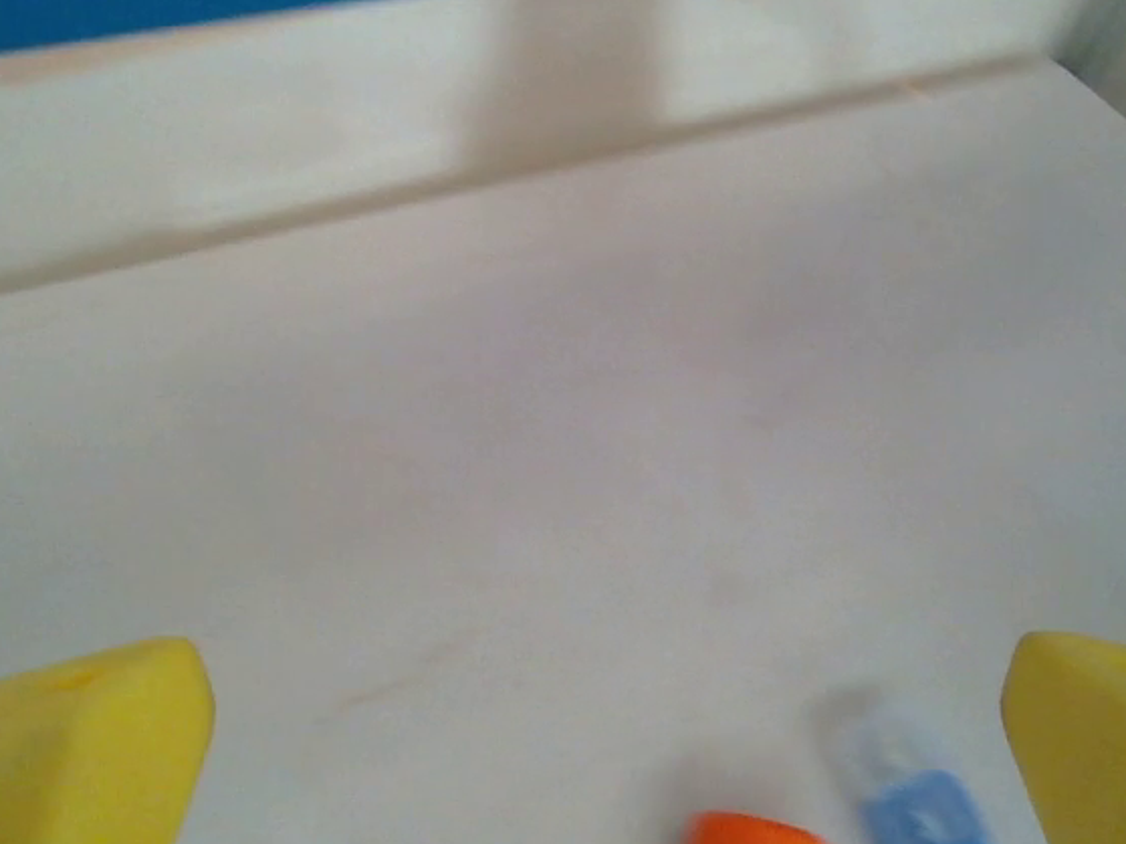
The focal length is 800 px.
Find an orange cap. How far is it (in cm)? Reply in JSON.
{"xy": [723, 836], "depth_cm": 28.3}
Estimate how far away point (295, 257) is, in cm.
48.1
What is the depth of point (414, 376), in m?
0.438
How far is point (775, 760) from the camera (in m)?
0.338
